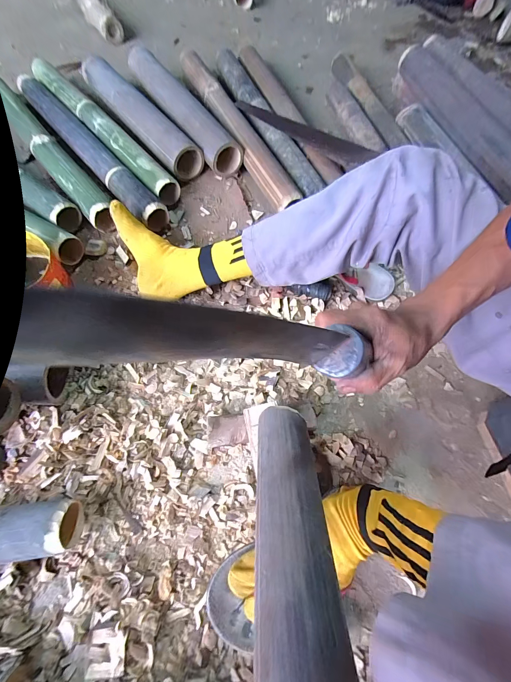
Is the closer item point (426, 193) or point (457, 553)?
point (457, 553)

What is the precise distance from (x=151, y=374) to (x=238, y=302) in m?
0.20

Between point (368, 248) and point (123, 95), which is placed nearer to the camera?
point (368, 248)

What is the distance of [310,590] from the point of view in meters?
0.19

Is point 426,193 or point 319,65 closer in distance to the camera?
point 426,193

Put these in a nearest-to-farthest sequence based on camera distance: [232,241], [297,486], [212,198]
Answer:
1. [297,486]
2. [232,241]
3. [212,198]

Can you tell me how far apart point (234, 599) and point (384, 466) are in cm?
27.1

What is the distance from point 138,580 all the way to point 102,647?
2.61 inches

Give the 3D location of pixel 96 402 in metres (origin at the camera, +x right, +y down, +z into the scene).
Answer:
(-0.249, 0.095, 0.461)

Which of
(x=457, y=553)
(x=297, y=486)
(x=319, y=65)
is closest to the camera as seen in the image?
(x=457, y=553)

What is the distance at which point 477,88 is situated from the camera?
2.129 feet

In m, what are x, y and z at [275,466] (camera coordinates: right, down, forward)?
(0.020, 0.122, 0.289)

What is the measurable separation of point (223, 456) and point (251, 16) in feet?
4.59

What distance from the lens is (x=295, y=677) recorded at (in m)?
0.16

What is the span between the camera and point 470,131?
600 mm

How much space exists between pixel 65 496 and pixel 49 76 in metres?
1.00

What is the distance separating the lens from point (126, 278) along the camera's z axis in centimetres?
56.2

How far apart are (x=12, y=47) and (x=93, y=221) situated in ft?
2.91

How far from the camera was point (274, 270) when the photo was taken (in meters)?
0.48

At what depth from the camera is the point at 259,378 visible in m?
0.50

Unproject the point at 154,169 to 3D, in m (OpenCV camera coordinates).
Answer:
(-0.206, -0.350, 0.603)

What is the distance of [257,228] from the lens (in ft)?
1.52

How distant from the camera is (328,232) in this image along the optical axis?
42.9 cm
